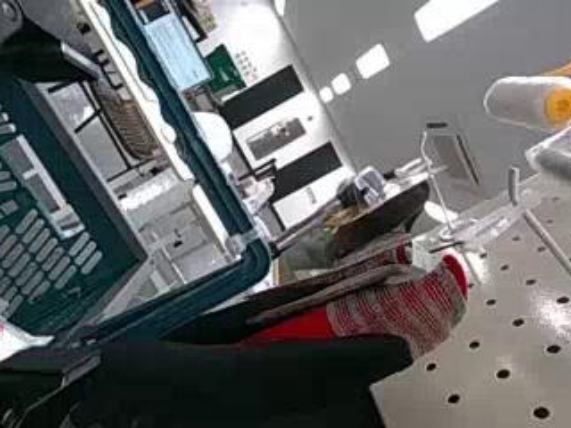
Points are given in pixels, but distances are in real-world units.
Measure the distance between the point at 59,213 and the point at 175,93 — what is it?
20.9 cm

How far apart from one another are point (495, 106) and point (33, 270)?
43.6 centimetres

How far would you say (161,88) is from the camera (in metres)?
0.157

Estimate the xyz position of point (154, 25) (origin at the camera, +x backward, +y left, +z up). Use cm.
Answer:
(-156.5, 53.6, 77.0)

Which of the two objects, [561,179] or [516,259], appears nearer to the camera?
[561,179]

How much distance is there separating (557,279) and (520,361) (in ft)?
0.241

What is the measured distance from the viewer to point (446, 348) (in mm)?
243

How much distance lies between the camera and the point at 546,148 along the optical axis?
192mm

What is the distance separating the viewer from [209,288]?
6.84 inches

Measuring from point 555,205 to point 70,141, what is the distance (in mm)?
396

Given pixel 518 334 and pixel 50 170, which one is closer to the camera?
pixel 518 334

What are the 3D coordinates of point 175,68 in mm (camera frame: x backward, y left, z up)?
(-1562, 446, 591)

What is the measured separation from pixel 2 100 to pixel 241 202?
23.7cm

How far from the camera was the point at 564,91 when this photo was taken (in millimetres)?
297

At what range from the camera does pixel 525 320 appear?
231 mm

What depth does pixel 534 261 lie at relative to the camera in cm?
27.5

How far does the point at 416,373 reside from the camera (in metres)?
0.237

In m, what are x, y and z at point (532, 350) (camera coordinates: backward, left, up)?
(-0.209, -0.133, -0.074)

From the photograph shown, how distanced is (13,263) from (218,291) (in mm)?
253

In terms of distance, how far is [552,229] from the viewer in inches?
11.78

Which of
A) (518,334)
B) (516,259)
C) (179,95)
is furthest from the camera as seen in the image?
(516,259)

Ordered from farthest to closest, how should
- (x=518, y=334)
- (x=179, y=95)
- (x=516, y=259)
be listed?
(x=516, y=259) → (x=518, y=334) → (x=179, y=95)
